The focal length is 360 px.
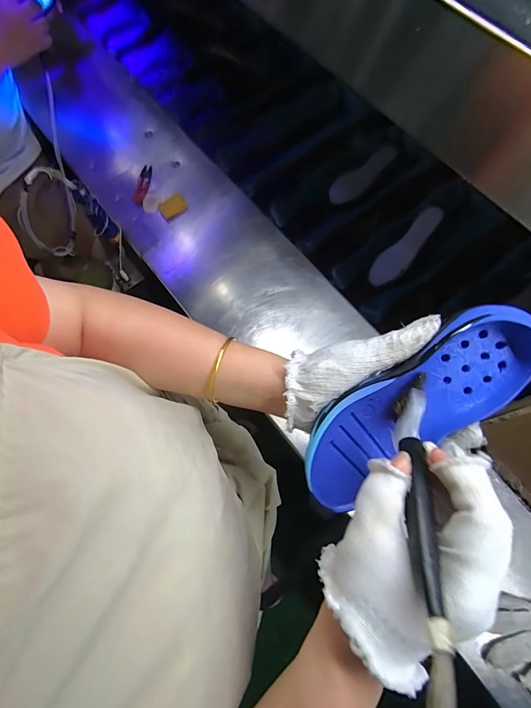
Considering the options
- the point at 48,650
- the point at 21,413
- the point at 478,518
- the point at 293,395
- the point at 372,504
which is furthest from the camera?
the point at 293,395

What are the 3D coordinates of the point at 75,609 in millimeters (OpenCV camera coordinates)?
(-77, 104, 144)

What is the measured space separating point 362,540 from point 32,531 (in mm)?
161

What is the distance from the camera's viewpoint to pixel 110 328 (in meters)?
0.295

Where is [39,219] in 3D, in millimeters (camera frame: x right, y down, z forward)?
(-505, -300, 805)

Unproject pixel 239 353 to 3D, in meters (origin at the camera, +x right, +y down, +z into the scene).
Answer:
(-0.022, 0.000, 0.304)

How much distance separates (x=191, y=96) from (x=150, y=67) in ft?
0.473

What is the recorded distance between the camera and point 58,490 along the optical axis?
15.3 centimetres

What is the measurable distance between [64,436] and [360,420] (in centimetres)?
20.6

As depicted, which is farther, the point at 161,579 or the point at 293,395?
the point at 293,395

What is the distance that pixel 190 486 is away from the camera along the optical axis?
0.744ft

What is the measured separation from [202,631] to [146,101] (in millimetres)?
955

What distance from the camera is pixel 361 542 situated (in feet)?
0.654

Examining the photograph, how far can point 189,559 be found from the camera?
7.96 inches

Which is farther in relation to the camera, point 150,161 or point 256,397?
point 150,161

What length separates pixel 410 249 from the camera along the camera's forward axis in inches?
27.34

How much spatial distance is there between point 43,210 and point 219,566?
2.843ft

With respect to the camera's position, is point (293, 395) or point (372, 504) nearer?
point (372, 504)

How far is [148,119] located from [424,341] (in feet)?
2.739

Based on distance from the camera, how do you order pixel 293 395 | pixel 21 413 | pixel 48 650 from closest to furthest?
pixel 48 650 < pixel 21 413 < pixel 293 395

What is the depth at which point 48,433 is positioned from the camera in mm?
163

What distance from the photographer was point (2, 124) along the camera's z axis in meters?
0.763

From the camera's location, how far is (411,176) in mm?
753
